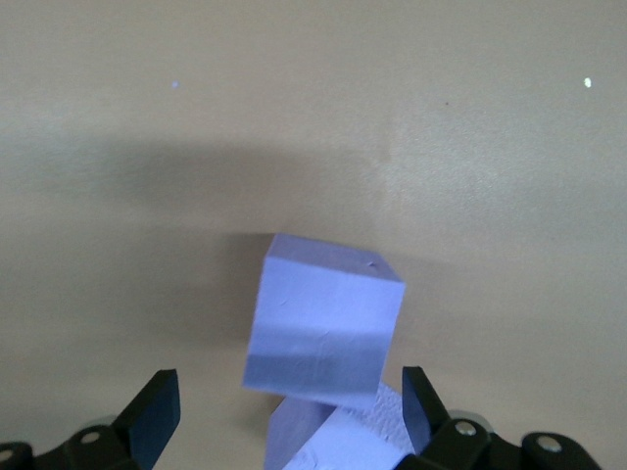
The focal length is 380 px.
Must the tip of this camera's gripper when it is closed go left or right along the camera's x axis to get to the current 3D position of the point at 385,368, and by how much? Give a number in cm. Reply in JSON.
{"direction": "right", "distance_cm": 5.3}

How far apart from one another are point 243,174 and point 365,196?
0.223 ft

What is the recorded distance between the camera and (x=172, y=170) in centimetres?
20.5

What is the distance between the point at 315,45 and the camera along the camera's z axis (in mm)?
196

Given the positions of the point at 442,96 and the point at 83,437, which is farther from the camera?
the point at 442,96

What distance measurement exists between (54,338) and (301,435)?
0.512 feet

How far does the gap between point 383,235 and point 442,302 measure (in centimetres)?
5.3

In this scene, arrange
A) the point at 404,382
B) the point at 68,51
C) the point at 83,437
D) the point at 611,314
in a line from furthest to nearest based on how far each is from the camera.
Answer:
the point at 611,314
the point at 68,51
the point at 404,382
the point at 83,437

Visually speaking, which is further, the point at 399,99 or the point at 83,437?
the point at 399,99

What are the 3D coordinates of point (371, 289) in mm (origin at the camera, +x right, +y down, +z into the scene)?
(24, 23, 162)

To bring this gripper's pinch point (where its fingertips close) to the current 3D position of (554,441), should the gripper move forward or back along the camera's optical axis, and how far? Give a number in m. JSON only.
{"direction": "back", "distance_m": 0.069}

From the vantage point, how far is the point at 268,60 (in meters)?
0.196

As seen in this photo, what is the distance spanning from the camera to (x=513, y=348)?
0.226m

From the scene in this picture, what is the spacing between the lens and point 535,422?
0.772 feet

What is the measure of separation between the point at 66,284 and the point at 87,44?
0.131m

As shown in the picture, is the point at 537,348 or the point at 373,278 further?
the point at 537,348

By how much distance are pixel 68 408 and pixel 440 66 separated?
0.962 feet

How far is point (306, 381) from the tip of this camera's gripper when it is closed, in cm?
0.9

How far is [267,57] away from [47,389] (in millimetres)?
233

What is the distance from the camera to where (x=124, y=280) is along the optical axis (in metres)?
0.216

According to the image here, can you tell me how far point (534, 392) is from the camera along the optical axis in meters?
0.232

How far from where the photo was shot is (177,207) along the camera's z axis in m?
0.209

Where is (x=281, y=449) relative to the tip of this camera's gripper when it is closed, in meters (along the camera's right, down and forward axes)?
(-0.006, 0.047, 0.025)

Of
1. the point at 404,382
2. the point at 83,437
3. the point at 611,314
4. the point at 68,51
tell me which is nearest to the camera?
the point at 83,437

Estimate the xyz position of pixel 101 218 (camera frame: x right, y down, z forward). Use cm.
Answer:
(-11.9, -1.0, 20.9)

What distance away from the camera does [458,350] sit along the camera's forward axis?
0.226 metres

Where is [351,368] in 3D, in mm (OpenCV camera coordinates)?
(16, 58, 167)
